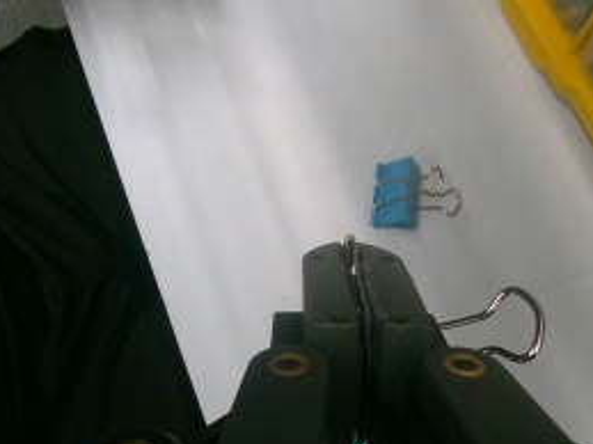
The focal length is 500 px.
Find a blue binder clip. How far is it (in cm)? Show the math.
Position in the image: (399, 191)
Edge pixels: (374, 193), (459, 193)
Size in the image = 459 − 374 = 85 px
Real size ≈ 5.5 cm
Distance from the camera = focal length × real size ÷ size in the image = 500 × 5.5 ÷ 85 = 32.4 cm
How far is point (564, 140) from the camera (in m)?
0.319
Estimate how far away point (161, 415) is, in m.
0.386
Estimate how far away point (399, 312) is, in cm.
9.2
